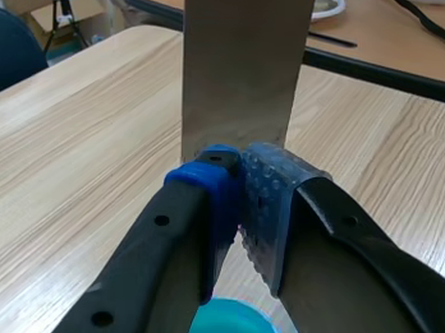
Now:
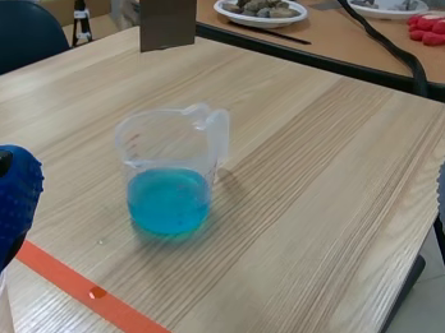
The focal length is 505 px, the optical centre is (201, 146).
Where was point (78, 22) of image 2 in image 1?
[58, 3]
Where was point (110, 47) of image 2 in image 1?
[100, 62]
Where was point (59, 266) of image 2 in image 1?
out of view
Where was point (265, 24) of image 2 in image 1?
hidden
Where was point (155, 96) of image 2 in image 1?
[168, 141]
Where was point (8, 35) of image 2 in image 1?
out of view
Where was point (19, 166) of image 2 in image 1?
on the gripper
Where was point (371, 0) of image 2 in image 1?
out of view
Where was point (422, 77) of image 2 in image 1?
out of view
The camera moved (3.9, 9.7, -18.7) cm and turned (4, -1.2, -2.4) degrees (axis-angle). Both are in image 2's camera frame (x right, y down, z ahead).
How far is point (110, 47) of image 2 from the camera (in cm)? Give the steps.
Match in image 1: (100, 62)
Lens distortion: small
Without the rotation = (100, 62) rotated by (-4, 1.2, 2.4) degrees = (115, 94)
Parallax in y = 94 - 47 = 47 px
Pixels from centre = 94 - 146 = -52 px
Depth = (focal length × move down - pixels from centre × move ahead) / parallax = (505 × 9.7 - (-52) × (-18.7)) / 47 = (4898.5 - 972.4) / 47 = 3926.1 / 47 = 83.5 cm
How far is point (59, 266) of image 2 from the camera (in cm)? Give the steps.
Match in image 1: out of view, so can't triangulate
Depth by eye ≈ 41.0 cm
